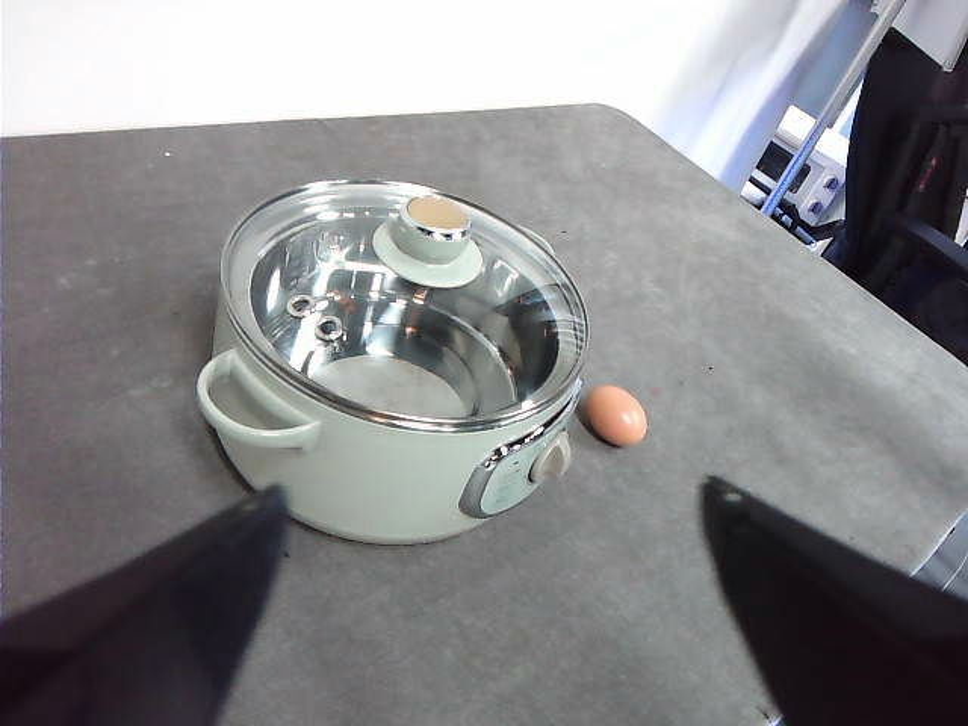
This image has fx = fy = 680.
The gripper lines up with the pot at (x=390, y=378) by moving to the left.
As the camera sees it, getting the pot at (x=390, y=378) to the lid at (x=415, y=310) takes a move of 18 mm to the right, 55 mm up and 11 mm forward.
